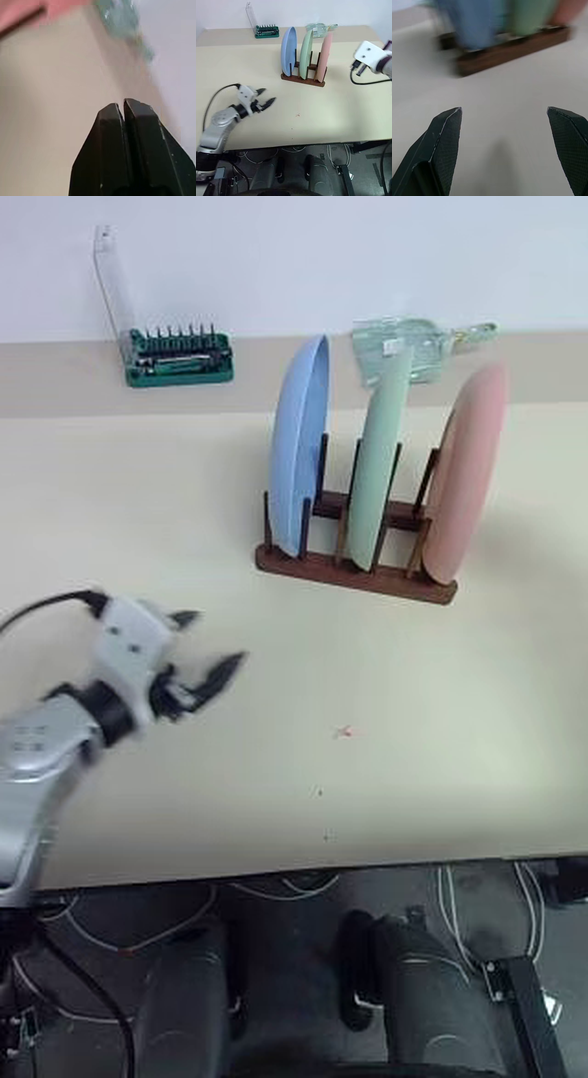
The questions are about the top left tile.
Camera distance of the spot at (140, 109)?
(A) 8.1 cm (B) 4.2 cm (C) 15.7 cm
Answer: A
What's the camera's distance to the spot at (192, 172)?
(A) 6.4 cm (B) 9.9 cm
Answer: A
Tell me: the spot at (105, 35) or the spot at (116, 152), which is nearer the camera?
(A) the spot at (105, 35) (B) the spot at (116, 152)
Answer: B
what depth is the spot at (74, 169) at
(A) 6.6 cm (B) 14.3 cm
Answer: A
Estimate the camera's range to the spot at (137, 111).
(A) 16.6 cm (B) 34.9 cm (C) 3.7 cm (D) 7.9 cm
Answer: D
depth from camera for the spot at (141, 168)
(A) 10.0 cm (B) 6.2 cm
Answer: B
